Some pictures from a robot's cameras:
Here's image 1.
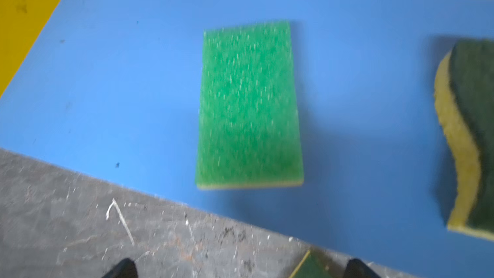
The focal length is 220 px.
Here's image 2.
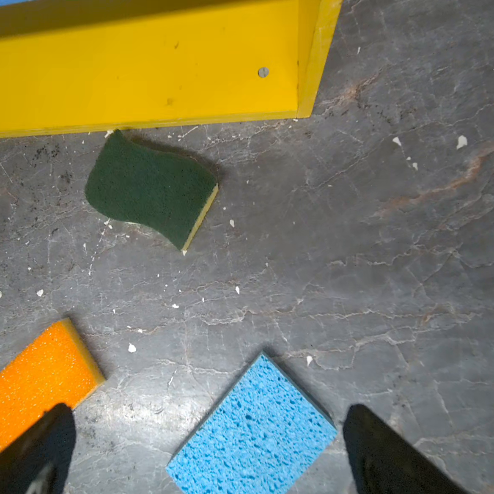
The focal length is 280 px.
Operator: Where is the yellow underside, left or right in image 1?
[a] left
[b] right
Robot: [b] right
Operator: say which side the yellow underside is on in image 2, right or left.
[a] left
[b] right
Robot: [a] left
